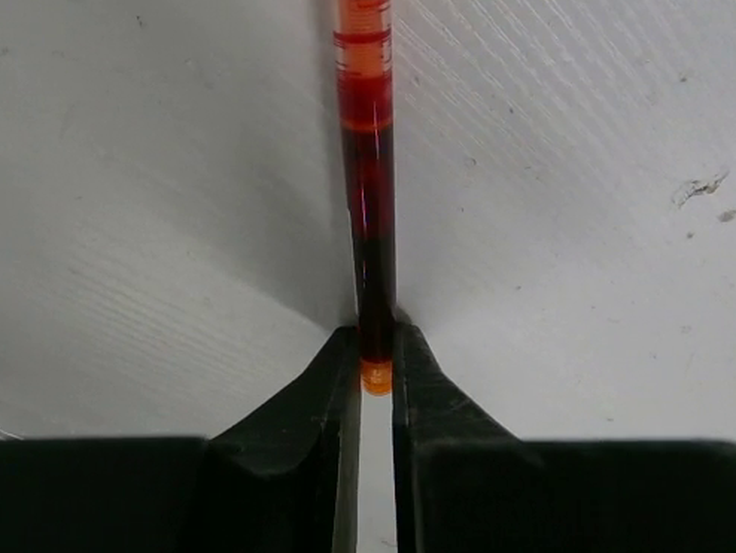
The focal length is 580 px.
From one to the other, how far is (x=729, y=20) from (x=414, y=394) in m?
0.078

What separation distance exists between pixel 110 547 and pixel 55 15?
3.51 inches

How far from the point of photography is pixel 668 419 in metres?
0.159

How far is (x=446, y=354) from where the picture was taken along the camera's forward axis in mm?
142

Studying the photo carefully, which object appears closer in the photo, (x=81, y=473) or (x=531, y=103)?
(x=81, y=473)

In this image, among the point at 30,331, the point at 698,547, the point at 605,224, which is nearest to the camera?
the point at 698,547

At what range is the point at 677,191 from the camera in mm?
110

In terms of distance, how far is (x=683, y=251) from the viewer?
0.119 m

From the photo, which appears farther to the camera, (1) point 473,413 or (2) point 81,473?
(1) point 473,413

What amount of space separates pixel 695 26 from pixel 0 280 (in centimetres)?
14.4

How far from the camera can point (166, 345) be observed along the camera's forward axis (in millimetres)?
142

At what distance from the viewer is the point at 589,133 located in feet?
0.336

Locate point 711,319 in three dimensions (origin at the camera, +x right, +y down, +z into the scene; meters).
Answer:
(0.081, 0.010, 0.133)

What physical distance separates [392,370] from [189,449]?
3.68 inches

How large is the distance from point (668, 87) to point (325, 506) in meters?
0.087

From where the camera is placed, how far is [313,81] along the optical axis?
0.098m

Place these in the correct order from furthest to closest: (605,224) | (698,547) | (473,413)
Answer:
(605,224) > (473,413) > (698,547)

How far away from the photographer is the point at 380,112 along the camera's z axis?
0.098 meters

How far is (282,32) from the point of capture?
93 millimetres

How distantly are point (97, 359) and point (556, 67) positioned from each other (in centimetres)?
12.3

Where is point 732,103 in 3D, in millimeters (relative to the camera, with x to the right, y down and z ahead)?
(64, -30, 98)

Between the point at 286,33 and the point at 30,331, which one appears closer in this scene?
the point at 286,33

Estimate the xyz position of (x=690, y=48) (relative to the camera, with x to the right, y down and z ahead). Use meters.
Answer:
(0.053, -0.038, 0.092)
